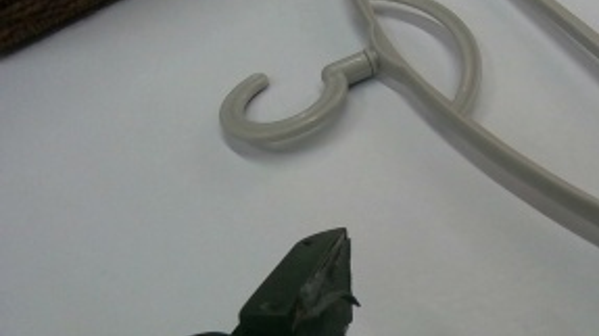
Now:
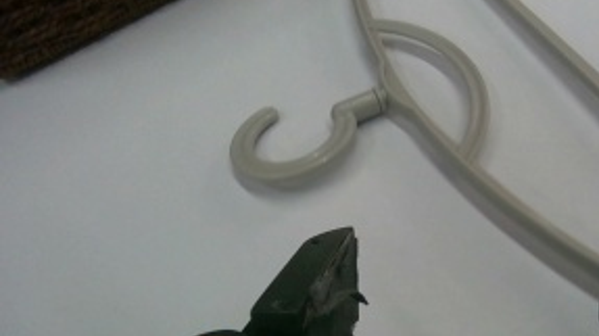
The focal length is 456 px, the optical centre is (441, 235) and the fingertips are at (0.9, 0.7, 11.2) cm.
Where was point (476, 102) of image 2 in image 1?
[468, 61]
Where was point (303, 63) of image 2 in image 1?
[293, 31]
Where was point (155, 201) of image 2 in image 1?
[144, 167]
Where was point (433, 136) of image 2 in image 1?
[425, 94]
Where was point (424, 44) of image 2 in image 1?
[415, 9]
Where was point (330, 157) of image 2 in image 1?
[321, 116]
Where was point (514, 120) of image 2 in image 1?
[507, 77]
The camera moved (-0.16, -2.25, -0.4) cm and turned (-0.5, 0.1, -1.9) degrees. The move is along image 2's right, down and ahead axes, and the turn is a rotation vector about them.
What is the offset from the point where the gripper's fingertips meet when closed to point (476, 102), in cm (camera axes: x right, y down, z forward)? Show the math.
Same point in image 1: (468, 61)
Lens distortion: small
Without the rotation = (468, 61) rotated by (0.5, -0.1, 1.9) degrees = (473, 57)
Shift in y = 57 - 102 = -45 px
Pixels from centre = 57 - 235 = -178 px
Depth = (focal length * move down - pixels from centre * move ahead) / shift = (456 * (-2.25) - (-178) * (-0.4)) / (-45) = (-1026 - 71.2) / (-45) = -1097.2 / (-45) = 24.4 cm
Right of the camera = (x - centre x) * depth / focal length = (476 - 441) * 24.4 / 456 = 1.9 cm
Down from the camera = (y - centre y) * depth / focal length = (102 - 235) * 24.4 / 456 = -7.1 cm
Offset = (right, down, depth) - fingertips = (1.9, -7.1, 24.4) - (0.9, 0.7, 11.2) = (1.0, -7.8, 13.2) cm
Would closing now pinch that exact spot? no
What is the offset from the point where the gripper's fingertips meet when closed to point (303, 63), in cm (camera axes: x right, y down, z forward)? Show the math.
Same point in image 1: (293, 31)
Lens distortion: small
Without the rotation = (293, 31) rotated by (0.5, -0.1, 1.9) degrees = (298, 21)
Shift in y = 21 - 63 = -42 px
Pixels from centre = 21 - 235 = -214 px
Depth = (focal length * move down - pixels from centre * move ahead) / shift = (456 * (-2.25) - (-214) * (-0.4)) / (-42) = (-1026 - 85.6) / (-42) = -1111.6 / (-42) = 26.5 cm
Right of the camera = (x - centre x) * depth / focal length = (303 - 441) * 26.5 / 456 = -8.0 cm
Down from the camera = (y - centre y) * depth / focal length = (63 - 235) * 26.5 / 456 = -10.0 cm
Offset = (right, down, depth) - fingertips = (-8.0, -10.0, 26.5) - (0.9, 0.7, 11.2) = (-8.9, -10.7, 15.3) cm
Would closing now pinch that exact spot? no
